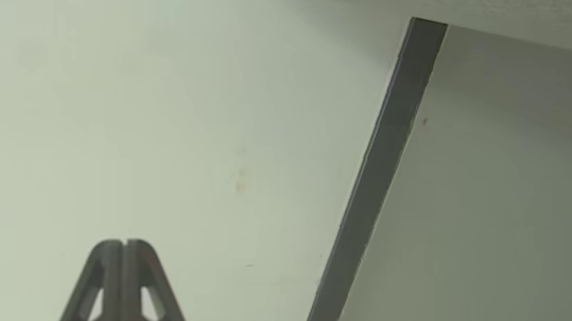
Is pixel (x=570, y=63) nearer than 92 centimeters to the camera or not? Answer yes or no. Yes
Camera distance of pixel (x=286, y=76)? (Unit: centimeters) 64.3 centimeters
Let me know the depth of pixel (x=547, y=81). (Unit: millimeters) 588 millimeters
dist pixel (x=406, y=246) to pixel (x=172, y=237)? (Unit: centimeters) 30.6 centimeters
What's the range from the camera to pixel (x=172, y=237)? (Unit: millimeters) 662 millimeters
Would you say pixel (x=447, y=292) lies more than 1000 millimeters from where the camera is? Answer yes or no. No
